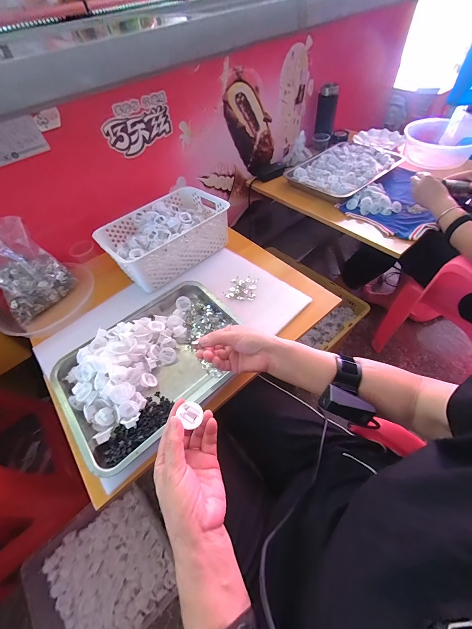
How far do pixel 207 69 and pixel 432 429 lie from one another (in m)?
0.927

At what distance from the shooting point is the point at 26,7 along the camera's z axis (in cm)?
135.9

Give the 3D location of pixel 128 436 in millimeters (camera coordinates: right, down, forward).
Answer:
(-189, 216, 462)

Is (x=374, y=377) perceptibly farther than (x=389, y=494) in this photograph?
Yes

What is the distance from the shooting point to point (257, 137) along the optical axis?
90.5 centimetres

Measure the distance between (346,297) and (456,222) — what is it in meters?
0.367

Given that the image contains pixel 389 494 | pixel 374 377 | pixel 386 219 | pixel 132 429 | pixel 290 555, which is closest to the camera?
pixel 389 494

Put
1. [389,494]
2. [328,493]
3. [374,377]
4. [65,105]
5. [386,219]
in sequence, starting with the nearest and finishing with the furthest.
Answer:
1. [389,494]
2. [328,493]
3. [374,377]
4. [65,105]
5. [386,219]

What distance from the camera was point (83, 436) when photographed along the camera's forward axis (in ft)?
1.476

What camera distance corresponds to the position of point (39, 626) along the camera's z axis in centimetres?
64.8

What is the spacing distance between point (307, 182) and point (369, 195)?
194 mm

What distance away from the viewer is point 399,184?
32.62 inches

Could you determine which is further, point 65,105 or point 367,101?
point 367,101

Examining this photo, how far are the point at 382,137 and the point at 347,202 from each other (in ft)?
1.365

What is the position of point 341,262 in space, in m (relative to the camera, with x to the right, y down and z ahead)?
(0.430, -0.212, 1.061)

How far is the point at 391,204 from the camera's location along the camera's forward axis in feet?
2.519

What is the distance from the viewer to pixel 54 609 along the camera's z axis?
0.689 meters

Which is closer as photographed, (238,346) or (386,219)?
(238,346)

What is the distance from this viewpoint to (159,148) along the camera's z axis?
29.45 inches

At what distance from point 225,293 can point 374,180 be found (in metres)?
0.603

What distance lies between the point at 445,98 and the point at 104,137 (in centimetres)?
125.2

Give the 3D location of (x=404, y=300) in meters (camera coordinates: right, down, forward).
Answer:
(0.685, -0.057, 1.059)

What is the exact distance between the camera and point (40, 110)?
0.555 meters
